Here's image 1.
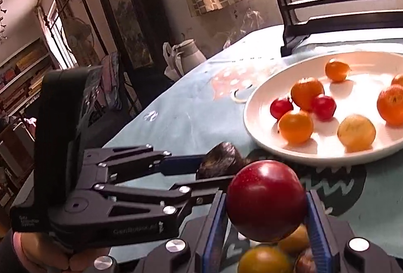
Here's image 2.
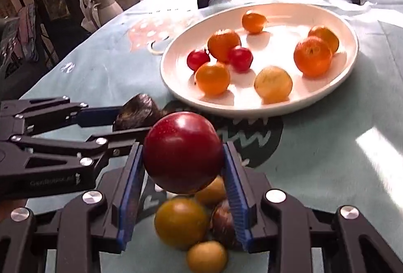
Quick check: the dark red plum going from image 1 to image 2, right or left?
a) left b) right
a)
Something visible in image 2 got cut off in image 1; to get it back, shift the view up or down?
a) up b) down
b)
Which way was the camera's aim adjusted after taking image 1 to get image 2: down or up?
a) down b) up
a)
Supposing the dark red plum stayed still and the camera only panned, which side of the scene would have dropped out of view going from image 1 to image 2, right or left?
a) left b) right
a)
